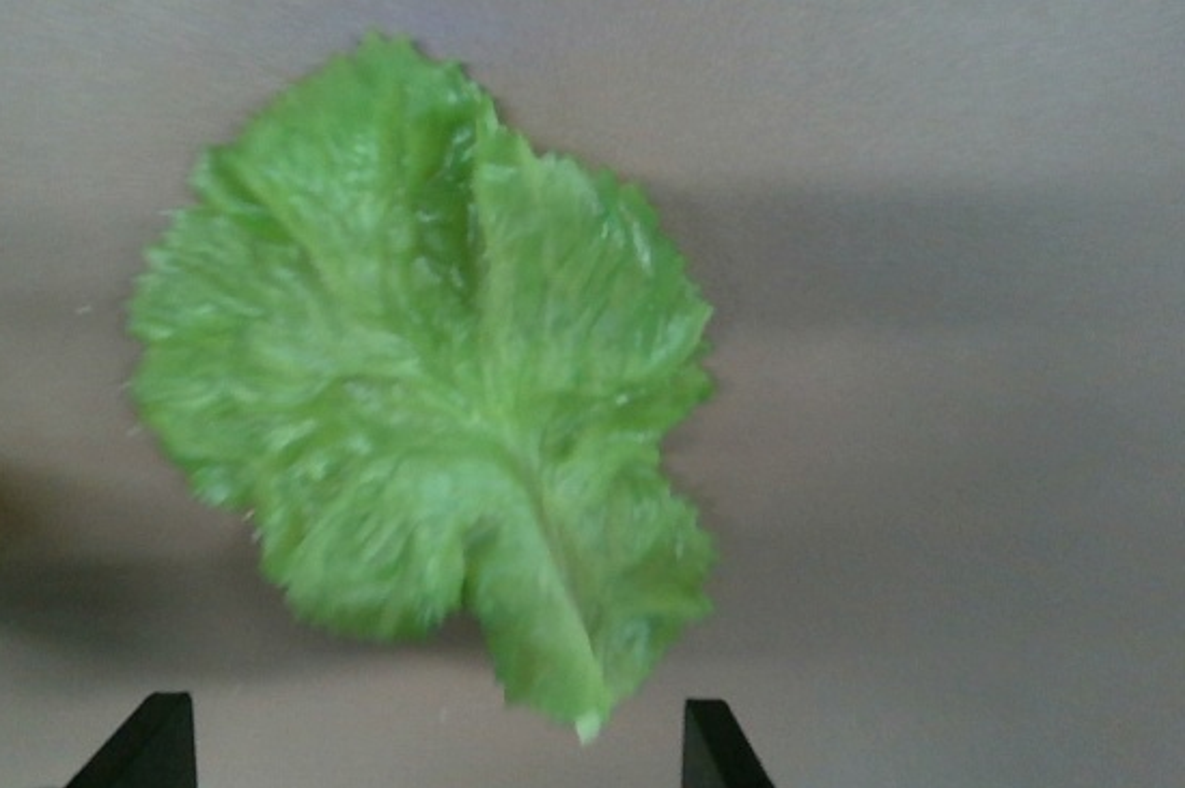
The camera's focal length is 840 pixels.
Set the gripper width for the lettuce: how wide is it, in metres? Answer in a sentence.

From the image, the width of the lettuce is estimated at 0.141 m.

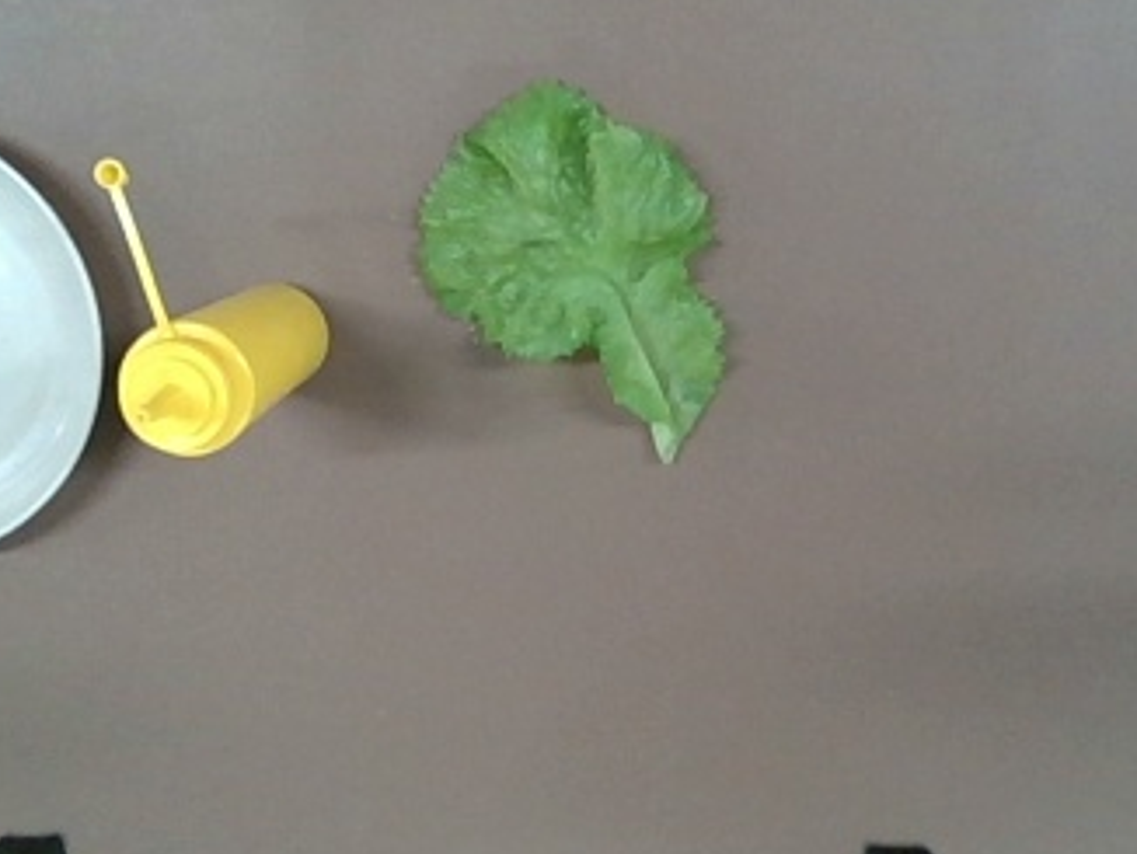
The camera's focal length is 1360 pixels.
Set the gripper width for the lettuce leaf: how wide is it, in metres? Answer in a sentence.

From the image, the width of the lettuce leaf is estimated at 0.142 m.

